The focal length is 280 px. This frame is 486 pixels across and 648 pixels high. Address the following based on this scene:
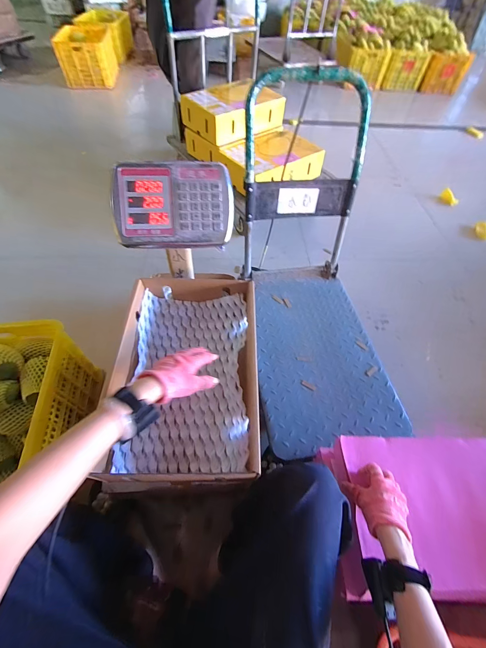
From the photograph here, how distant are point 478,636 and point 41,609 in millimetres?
834

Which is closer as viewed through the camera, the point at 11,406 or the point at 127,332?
the point at 127,332

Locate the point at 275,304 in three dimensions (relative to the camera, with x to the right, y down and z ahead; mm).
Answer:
(116, -69, 1005)

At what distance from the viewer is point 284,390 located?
82.5cm

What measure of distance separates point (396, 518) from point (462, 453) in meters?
0.272

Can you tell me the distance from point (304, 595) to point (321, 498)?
121 mm

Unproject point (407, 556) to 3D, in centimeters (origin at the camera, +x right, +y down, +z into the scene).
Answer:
(24.7, 34.8, 41.6)

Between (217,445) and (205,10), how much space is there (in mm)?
1818

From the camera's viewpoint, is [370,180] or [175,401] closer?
[175,401]

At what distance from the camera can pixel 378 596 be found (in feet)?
1.382

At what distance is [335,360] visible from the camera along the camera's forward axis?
883 mm

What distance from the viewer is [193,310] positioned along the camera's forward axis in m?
0.696

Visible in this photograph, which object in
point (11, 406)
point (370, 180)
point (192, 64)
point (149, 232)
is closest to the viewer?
point (149, 232)

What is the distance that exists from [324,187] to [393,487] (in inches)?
31.96

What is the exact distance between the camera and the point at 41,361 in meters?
0.710

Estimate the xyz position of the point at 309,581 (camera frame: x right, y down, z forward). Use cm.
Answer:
(9.3, 36.0, 38.9)

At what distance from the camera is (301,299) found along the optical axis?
1.019 m

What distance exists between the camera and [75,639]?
36.7 centimetres

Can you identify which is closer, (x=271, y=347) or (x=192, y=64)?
(x=271, y=347)

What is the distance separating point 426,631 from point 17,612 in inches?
19.57

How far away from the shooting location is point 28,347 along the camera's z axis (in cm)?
75.2

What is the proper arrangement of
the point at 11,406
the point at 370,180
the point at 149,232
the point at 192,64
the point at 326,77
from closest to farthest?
the point at 149,232
the point at 11,406
the point at 326,77
the point at 192,64
the point at 370,180

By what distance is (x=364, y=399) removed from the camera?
820 mm
